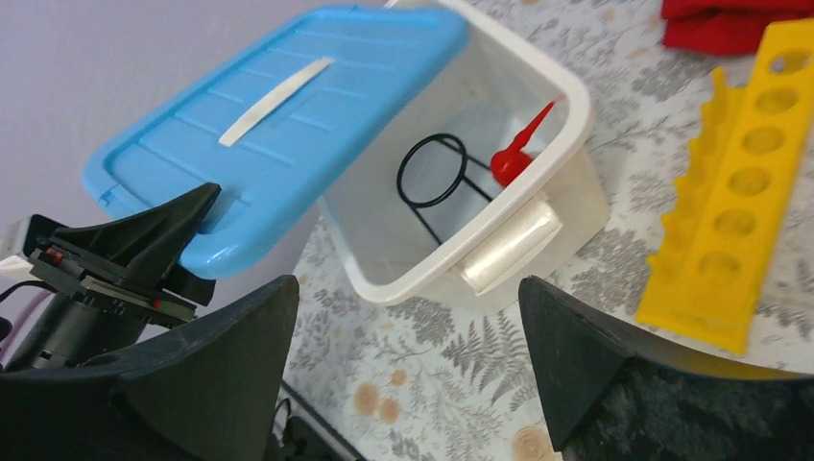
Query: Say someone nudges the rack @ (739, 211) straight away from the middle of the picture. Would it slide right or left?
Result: right
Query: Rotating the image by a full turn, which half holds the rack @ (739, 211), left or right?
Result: right
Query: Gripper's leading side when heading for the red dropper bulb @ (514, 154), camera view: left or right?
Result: right
